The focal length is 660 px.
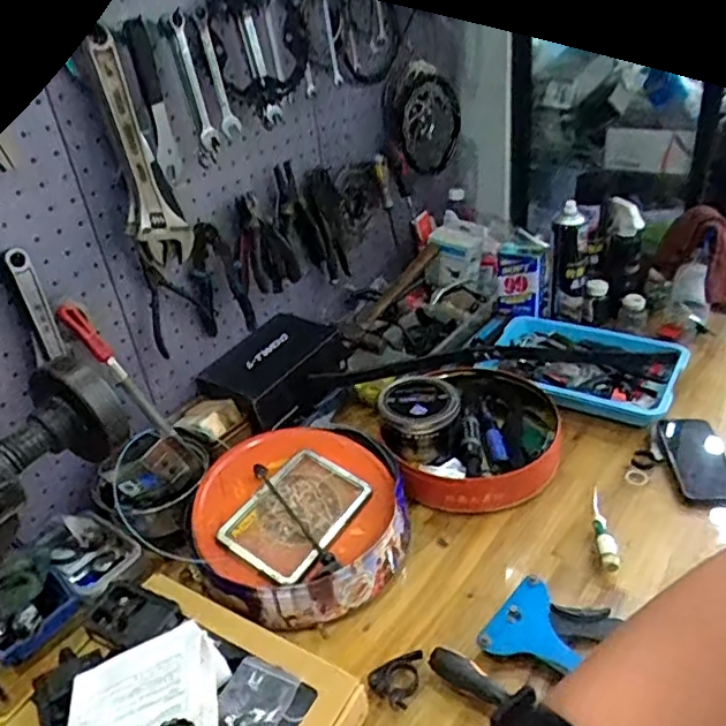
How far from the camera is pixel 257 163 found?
102.4cm

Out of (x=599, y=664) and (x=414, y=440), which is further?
(x=414, y=440)

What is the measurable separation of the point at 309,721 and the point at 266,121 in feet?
2.612

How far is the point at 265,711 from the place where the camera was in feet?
2.170

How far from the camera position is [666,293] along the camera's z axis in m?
1.351

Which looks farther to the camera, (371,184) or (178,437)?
(371,184)

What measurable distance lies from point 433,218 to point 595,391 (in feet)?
1.620

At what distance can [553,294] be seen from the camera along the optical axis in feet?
4.160

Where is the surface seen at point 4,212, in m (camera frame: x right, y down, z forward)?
(-0.423, -0.177, 0.775)

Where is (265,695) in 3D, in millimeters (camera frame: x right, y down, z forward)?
(-100, 341, 674)

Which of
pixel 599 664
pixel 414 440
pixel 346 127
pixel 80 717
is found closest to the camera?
pixel 599 664

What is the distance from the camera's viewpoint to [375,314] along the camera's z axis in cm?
130.8

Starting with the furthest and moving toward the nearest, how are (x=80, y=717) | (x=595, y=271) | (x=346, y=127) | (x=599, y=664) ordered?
(x=595, y=271), (x=346, y=127), (x=80, y=717), (x=599, y=664)

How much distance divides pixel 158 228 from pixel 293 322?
32.2 cm

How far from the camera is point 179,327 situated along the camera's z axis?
1.016m

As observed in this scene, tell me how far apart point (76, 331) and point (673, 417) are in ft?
3.041

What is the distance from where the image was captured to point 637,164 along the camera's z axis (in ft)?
3.882

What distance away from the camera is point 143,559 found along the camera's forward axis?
885 mm

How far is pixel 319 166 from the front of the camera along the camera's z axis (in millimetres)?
1126

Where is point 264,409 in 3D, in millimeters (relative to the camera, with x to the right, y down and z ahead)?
(-155, 73, 1033)

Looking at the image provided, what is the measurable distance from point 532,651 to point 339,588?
23.3 cm

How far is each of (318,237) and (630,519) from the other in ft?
2.230

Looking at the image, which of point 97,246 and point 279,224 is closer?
point 97,246
